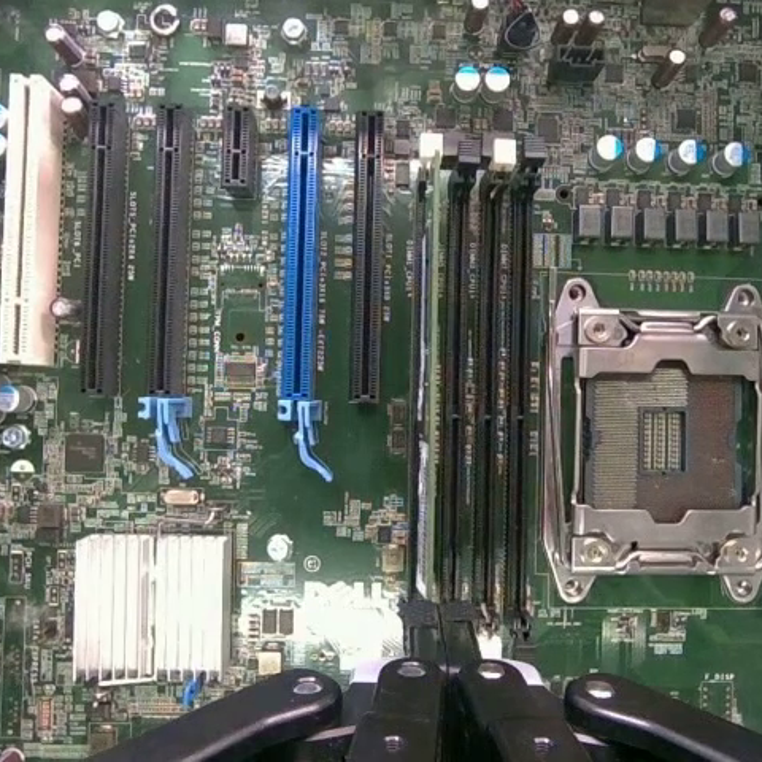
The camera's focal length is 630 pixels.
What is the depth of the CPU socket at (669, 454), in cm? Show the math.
Physical size ≈ 8.4 cm
Endpoints: (669, 311), (669, 573)
Apparent size = 573 - 311 = 262 px
Distance from the camera = focal length × physical size / apparent size = 630 × 8.4 / 262 = 20.2 cm
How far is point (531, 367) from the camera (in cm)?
20.1
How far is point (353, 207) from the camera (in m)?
0.20
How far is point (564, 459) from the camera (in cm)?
20.0
